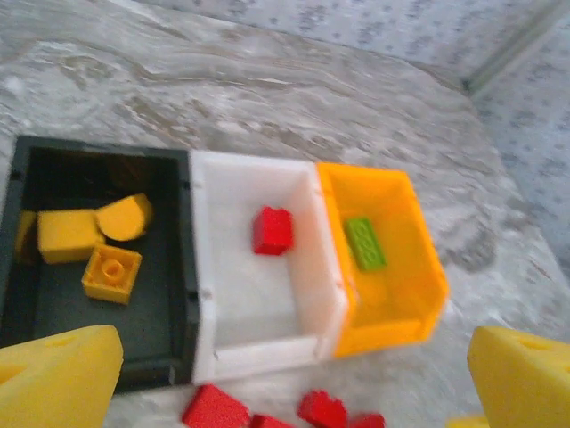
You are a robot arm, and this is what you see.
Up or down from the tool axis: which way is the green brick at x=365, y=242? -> down
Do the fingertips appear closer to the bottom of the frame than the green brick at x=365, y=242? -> yes
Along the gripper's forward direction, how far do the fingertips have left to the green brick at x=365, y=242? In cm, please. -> 29 centimeters
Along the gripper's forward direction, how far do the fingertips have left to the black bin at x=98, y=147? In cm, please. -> 19 centimeters
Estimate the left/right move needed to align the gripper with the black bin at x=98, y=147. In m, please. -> 0.15 meters left
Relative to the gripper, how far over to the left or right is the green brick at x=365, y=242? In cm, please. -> 8 centimeters right
